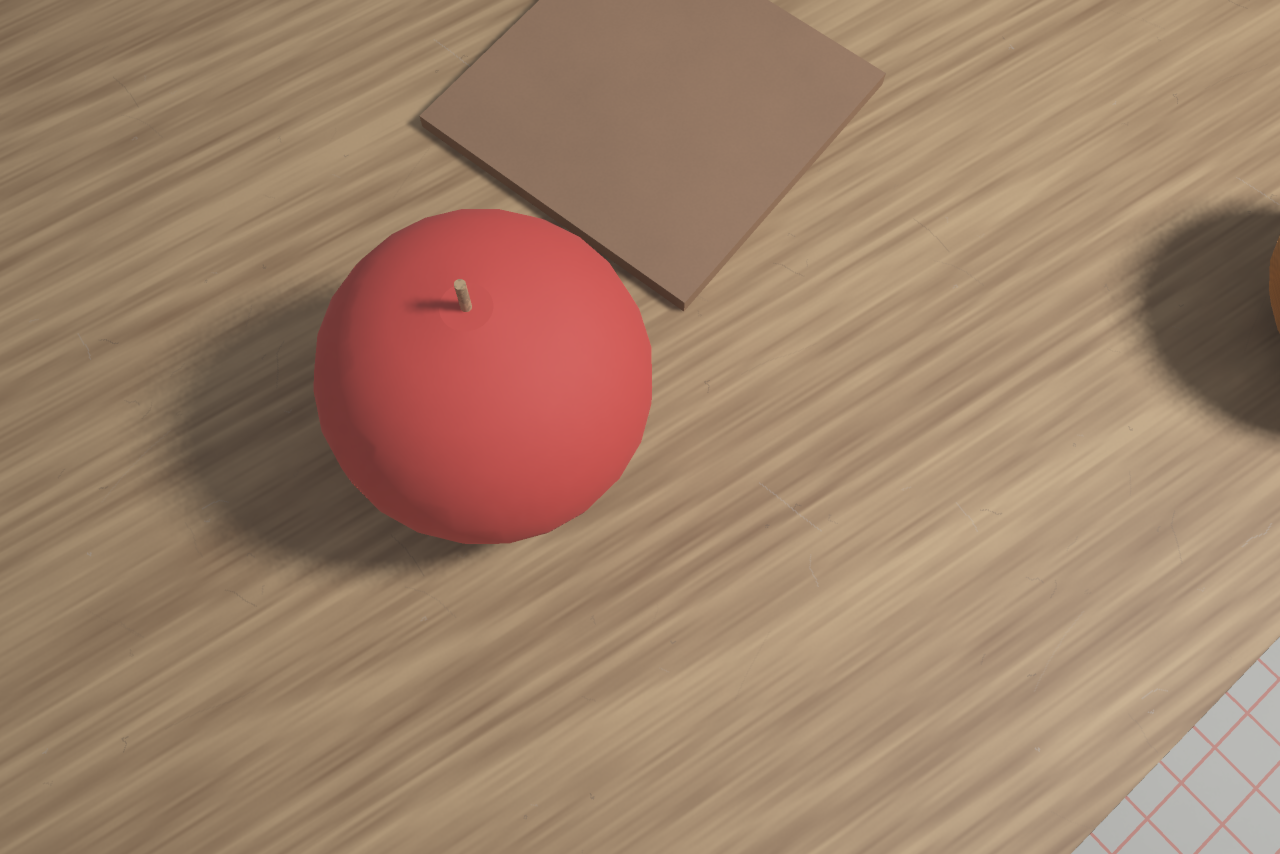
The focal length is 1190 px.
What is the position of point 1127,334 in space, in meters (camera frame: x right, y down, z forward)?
(0.138, -0.026, 0.337)

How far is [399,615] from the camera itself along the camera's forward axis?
30.7 centimetres

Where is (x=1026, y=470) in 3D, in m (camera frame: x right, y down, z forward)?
(0.104, 0.012, 0.322)

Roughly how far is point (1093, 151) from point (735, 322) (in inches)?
4.88

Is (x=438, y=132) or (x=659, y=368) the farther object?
(x=438, y=132)

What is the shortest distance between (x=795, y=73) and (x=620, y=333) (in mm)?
138

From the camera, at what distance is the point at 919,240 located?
1.141 feet

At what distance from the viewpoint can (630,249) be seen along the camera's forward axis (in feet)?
1.115

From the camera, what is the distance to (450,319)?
25.4 centimetres

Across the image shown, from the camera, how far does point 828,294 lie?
0.341 metres

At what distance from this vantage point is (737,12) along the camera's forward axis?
37.1 centimetres

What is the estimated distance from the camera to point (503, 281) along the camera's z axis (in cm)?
25.9

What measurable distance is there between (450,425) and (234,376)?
0.108 metres

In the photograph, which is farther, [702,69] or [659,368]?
[702,69]

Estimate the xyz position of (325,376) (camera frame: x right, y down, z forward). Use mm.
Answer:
(-71, -11, 268)

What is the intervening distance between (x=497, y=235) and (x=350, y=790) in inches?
5.48

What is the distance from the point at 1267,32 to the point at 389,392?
303mm

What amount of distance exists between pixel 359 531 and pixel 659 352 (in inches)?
3.75

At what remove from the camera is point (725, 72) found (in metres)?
0.363

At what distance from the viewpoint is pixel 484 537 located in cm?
27.6
